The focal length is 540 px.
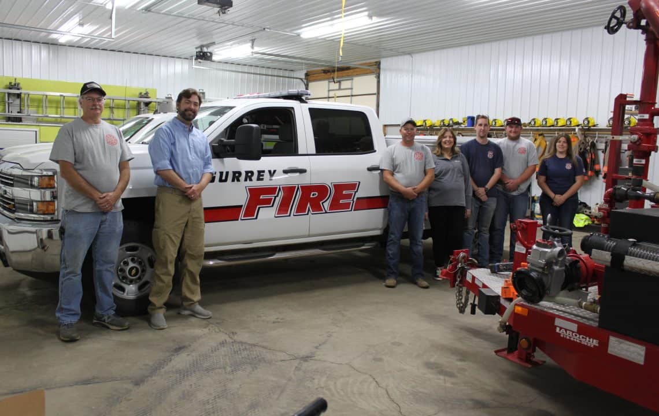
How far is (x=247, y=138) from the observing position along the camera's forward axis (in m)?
4.81

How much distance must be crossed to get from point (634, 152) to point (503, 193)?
228 centimetres

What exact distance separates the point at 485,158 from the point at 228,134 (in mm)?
3225

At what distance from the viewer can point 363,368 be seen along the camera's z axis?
3893mm

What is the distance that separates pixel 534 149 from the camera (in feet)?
22.5

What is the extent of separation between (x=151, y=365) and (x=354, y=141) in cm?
328

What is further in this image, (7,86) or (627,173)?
(7,86)

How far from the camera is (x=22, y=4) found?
40.4 feet

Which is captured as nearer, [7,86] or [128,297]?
[128,297]

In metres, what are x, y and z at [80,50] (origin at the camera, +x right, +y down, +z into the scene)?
(-8.01, -5.07, 17.34)

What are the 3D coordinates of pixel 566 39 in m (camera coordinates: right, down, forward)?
(5.57, -3.96, 12.66)

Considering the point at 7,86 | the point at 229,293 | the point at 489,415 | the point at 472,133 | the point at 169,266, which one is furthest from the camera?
the point at 472,133

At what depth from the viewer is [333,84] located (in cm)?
2030

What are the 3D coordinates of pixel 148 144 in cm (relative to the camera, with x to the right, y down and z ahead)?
(-162, -57, 484)

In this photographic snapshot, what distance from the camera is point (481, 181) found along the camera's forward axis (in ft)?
21.7

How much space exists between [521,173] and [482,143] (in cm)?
65

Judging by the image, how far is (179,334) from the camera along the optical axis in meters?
4.46

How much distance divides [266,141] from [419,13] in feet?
26.7

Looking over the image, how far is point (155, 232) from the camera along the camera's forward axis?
179 inches

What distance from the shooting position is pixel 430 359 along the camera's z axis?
4113mm

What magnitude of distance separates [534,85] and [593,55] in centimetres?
156

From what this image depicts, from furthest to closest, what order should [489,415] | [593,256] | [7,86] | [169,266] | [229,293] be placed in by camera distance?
1. [7,86]
2. [229,293]
3. [169,266]
4. [489,415]
5. [593,256]
